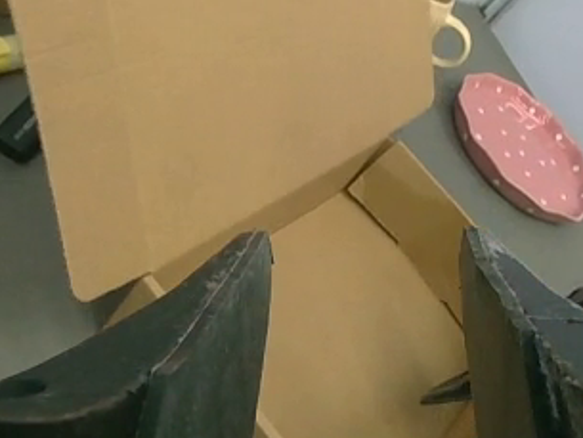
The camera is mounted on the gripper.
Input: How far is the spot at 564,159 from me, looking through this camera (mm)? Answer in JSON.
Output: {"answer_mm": 825}
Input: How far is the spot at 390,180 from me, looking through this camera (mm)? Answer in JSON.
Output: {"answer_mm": 571}
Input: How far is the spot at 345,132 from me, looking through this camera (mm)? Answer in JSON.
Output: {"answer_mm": 508}
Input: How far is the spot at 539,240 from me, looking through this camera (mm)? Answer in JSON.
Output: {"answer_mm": 718}
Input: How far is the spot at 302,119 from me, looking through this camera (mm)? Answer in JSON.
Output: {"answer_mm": 468}
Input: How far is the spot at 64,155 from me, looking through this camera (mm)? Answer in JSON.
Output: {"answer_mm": 327}
